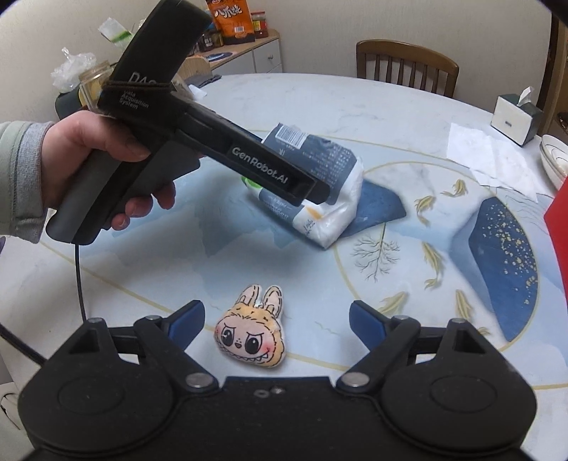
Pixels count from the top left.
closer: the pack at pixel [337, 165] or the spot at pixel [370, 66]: the pack at pixel [337, 165]
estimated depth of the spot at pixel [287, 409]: 4.8 cm
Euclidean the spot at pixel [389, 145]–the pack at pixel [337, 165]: 18.3 cm
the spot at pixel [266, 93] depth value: 49.1 cm
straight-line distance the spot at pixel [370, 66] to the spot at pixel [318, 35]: 27.4 cm
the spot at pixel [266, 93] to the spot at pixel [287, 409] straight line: 56.3 cm
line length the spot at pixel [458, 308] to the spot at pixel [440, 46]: 118.4 cm
